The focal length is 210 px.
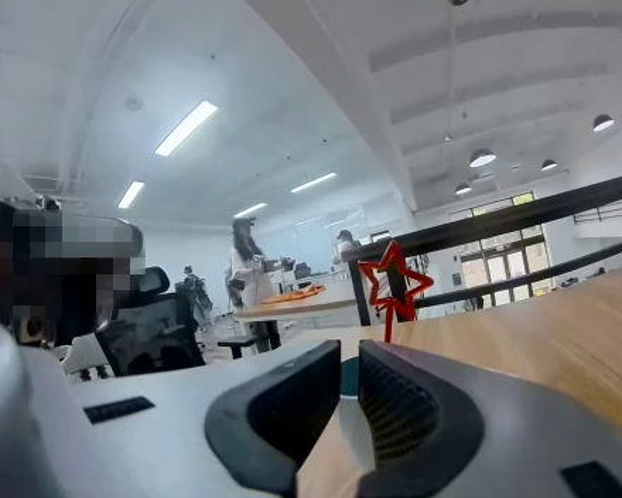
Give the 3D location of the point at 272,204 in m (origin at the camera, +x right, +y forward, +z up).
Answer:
(-1.320, 7.142, 1.477)

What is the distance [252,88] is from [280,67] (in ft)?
1.885

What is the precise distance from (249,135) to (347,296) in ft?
13.118

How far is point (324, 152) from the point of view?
17.040ft

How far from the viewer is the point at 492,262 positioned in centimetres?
616.4

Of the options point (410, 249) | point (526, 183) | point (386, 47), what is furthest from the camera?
point (526, 183)

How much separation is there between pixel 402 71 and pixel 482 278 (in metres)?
7.437

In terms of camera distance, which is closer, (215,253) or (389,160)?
(389,160)

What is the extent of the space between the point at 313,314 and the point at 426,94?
4.502 m

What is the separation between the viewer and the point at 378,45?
2.233 metres

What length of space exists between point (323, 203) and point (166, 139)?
15.685ft

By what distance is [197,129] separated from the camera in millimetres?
3518

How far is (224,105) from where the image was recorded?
309.3 centimetres

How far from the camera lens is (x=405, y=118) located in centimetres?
386.6

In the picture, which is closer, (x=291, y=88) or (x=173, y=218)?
(x=291, y=88)

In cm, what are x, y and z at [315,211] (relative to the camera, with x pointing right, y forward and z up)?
(14.1, 672.5, 118.3)

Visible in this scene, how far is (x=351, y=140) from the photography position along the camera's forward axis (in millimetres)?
4812

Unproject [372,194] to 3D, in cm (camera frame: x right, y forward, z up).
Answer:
(182.1, 611.0, 164.5)

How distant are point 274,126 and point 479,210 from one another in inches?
270.60

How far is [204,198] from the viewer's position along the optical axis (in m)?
6.542

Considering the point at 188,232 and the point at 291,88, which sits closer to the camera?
the point at 291,88

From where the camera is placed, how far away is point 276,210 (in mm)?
7146

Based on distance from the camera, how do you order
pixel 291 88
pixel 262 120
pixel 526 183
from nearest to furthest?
pixel 291 88
pixel 262 120
pixel 526 183
